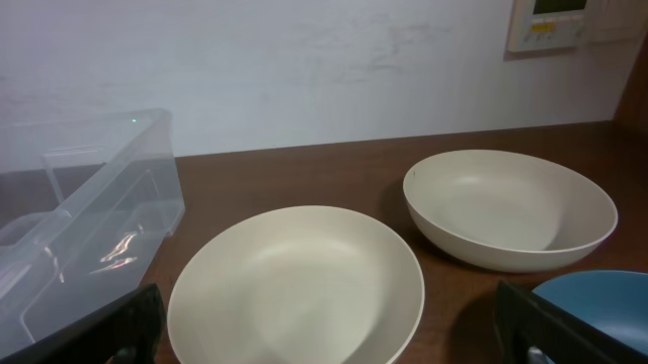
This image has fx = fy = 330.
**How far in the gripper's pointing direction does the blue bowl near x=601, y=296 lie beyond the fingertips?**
Around 11.5 cm

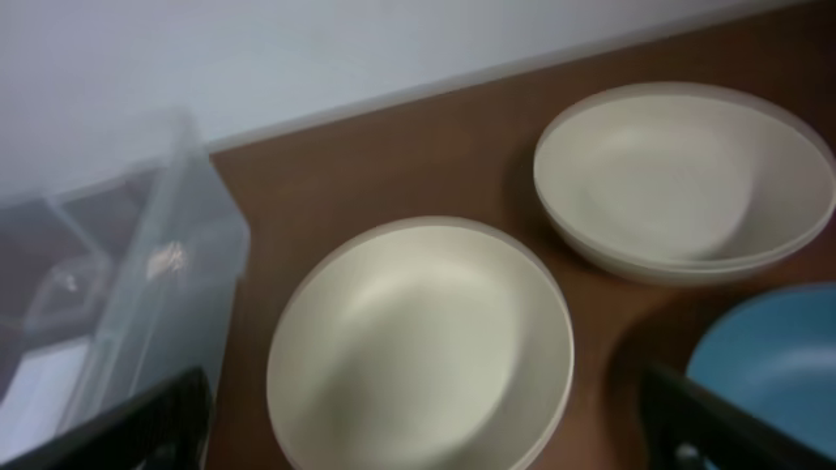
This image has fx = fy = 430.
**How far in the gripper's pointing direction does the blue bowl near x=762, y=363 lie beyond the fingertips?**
Around 12.9 cm

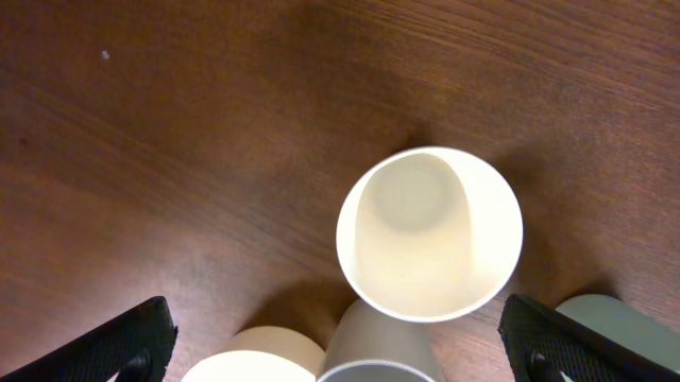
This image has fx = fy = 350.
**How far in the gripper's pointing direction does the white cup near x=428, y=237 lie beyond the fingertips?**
Around 11.1 cm

